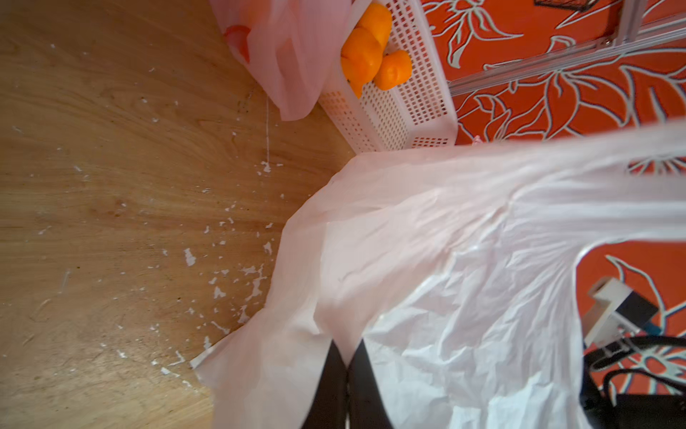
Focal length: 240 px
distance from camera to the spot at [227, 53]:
0.29 m
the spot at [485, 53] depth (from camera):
0.65 m
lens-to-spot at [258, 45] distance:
0.26 m
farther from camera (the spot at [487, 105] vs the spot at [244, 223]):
the spot at [487, 105]
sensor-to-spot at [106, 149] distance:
0.22 m
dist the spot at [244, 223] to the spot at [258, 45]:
0.20 m
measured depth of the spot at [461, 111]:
0.80 m
